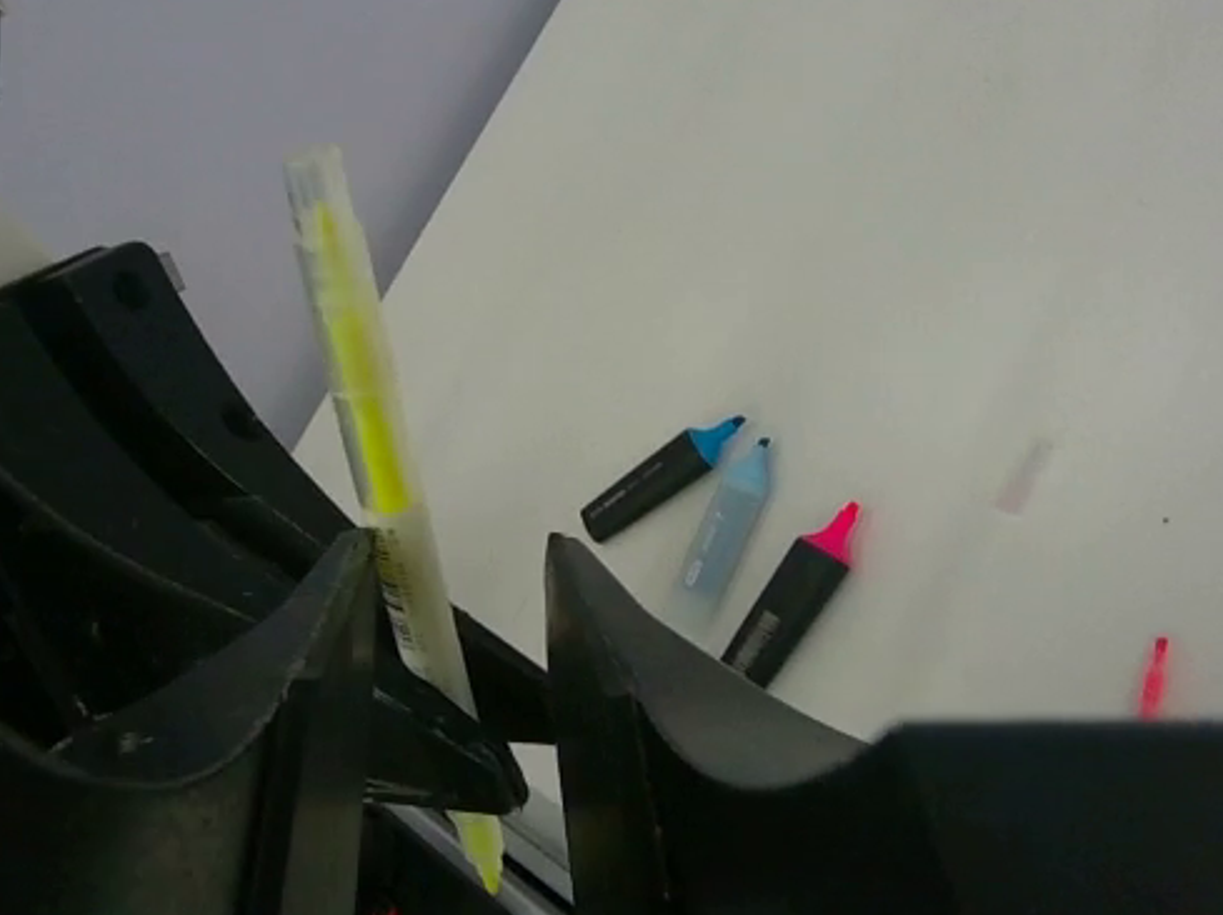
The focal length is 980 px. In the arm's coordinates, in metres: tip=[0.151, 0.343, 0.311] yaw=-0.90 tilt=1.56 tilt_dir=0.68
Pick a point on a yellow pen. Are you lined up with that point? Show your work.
Yellow pen: at (331, 246)
Spot straight below the gripper: (461, 560)
Error right in the image: about 0.017 m, after correcting for the viewing angle (in raw pixels, the point is left of the landing spot)
Error up in the image: about 0.020 m
Image right, in the arm's axes = (cos(yaw), sin(yaw)) = (cos(-0.90), sin(-0.90)) = (0.622, -0.783)
Image up, in the arm's axes = (-sin(yaw), cos(yaw)) = (0.783, 0.622)
Move = error right * image right + error up * image up = 0.017 * (0.622, -0.783) + 0.020 * (0.783, 0.622) = (0.026, -0.001) m
Goal = tip + move = (0.151, 0.343) + (0.026, -0.001) = (0.177, 0.342) m
Distance to move = sqrt(0.026^2 + (-0.001)^2) = 0.026 m
Lined up (within 0.02 m)? 0.026 >= 0.02, so no
